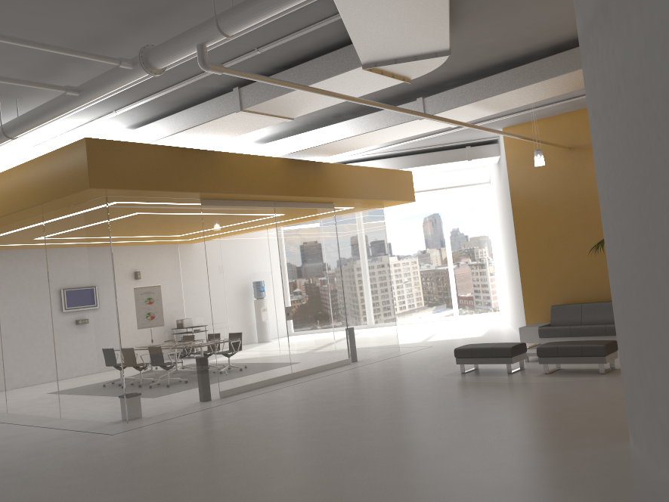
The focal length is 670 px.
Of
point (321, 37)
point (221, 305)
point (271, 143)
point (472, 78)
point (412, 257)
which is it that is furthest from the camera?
point (412, 257)

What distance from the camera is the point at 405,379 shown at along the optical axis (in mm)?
10736

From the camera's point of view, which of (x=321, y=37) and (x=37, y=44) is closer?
(x=37, y=44)

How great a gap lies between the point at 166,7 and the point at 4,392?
27.9 feet

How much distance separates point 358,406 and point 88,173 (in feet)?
15.7

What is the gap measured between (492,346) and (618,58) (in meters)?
6.28

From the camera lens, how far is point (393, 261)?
22.4 metres

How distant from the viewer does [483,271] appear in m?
21.9

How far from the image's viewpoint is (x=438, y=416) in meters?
7.76

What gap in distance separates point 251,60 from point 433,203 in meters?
14.7

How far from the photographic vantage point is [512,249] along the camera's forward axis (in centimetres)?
1499

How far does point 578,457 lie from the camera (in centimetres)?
560

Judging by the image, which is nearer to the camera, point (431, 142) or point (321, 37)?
point (321, 37)

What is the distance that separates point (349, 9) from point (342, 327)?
833 centimetres

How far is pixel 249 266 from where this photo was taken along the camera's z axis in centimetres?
1175

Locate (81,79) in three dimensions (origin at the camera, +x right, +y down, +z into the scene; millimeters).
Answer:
(-3121, -2111, 8302)

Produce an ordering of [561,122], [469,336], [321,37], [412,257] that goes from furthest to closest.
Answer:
[412,257] → [469,336] → [561,122] → [321,37]

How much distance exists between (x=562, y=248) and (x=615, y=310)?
7762 millimetres

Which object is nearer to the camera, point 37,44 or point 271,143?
point 37,44

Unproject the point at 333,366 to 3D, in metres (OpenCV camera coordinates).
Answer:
(-0.01, 2.26, 13.14)

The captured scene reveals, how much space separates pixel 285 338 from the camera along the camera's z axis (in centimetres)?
1223

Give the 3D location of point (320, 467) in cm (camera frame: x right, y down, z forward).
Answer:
(-13, 200, 620)

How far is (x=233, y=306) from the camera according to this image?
11.4 m
